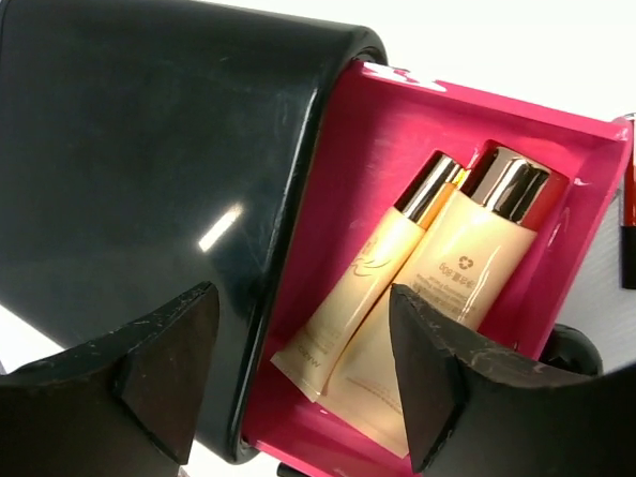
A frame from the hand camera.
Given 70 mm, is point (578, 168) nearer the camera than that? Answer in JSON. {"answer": false}
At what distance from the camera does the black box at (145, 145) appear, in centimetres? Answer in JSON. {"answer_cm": 17}
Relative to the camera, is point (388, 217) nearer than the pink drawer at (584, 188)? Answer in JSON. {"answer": false}
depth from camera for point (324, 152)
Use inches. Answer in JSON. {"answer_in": 7}
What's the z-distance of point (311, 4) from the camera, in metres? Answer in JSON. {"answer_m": 0.33}
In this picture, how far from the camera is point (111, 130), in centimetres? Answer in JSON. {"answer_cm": 18}
